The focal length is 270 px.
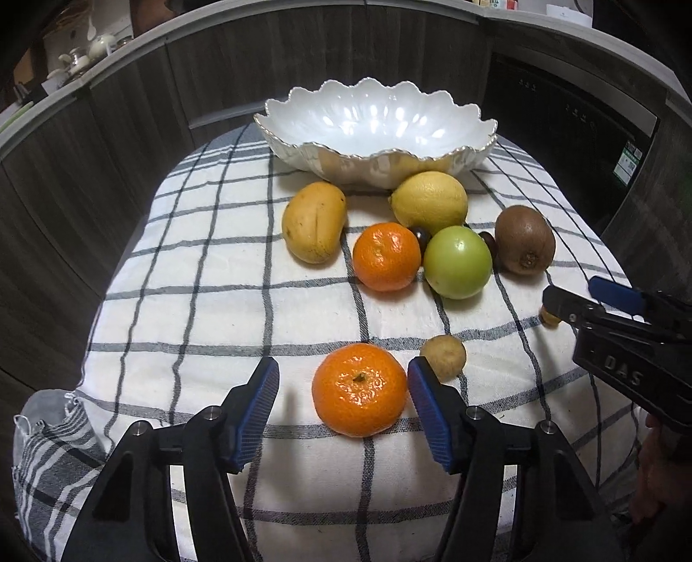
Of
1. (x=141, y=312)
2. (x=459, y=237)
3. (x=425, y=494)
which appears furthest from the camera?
(x=141, y=312)

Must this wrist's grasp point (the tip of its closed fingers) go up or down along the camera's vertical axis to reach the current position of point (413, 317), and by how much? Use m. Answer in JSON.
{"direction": "up", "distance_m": 0.019}

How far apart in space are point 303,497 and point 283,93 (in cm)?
89.6

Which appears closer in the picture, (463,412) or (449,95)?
(463,412)

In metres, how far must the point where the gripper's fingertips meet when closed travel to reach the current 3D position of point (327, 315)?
0.05

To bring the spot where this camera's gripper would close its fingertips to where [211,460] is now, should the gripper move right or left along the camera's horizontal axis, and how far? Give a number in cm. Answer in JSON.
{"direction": "left", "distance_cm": 3.4}

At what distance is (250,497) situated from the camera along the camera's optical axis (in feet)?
0.35

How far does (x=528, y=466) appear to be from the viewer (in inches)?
1.99

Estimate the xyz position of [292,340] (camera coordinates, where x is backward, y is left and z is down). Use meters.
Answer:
(-0.163, 0.032, 0.029)

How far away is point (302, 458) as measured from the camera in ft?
0.40

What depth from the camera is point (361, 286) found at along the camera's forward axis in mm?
186

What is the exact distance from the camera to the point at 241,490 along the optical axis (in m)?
0.11

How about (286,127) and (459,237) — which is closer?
(459,237)

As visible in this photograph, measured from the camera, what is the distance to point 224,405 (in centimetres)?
7.7

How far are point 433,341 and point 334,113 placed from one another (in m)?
0.36

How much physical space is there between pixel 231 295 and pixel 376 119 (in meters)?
0.33

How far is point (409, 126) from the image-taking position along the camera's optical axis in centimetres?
32.8

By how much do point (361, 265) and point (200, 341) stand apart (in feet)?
0.39

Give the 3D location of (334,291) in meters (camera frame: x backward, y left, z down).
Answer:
(-0.184, 0.006, -0.002)

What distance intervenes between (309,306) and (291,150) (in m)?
0.14

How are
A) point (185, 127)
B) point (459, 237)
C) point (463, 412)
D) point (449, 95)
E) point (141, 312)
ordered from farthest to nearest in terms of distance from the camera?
point (185, 127) → point (449, 95) → point (141, 312) → point (459, 237) → point (463, 412)

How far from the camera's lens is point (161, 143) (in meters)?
0.66

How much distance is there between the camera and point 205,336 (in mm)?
165

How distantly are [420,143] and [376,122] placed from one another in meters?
0.08

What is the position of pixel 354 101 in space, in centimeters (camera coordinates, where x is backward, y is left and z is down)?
(-33.3, -1.7, -29.6)

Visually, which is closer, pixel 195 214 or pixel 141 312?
pixel 141 312

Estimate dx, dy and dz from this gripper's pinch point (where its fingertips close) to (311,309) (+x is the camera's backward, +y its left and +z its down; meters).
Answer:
(-0.046, 0.021, -0.024)
